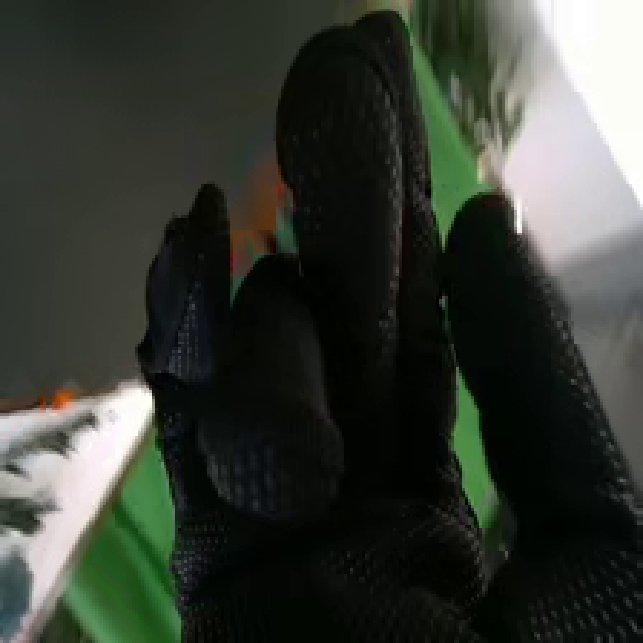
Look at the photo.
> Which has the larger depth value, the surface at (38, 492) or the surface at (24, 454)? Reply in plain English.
The surface at (38, 492) is further.
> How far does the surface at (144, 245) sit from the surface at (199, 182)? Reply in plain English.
Roughly 0.048m.
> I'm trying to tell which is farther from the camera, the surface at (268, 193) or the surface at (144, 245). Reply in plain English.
the surface at (268, 193)
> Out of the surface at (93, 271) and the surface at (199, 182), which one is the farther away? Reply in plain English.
the surface at (199, 182)
